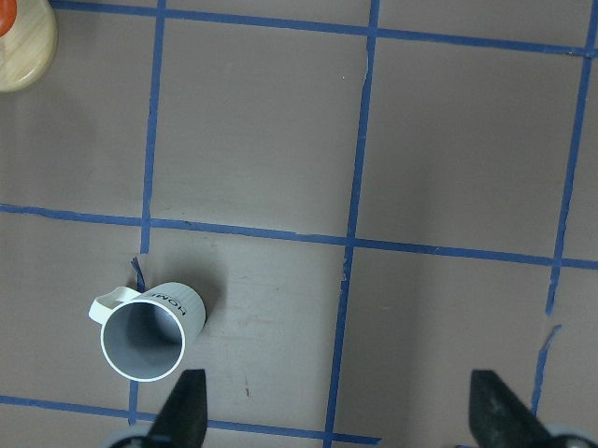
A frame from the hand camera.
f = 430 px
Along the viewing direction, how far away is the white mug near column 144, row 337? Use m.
0.497 m.

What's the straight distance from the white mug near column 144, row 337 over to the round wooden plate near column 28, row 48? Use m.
0.347 m.

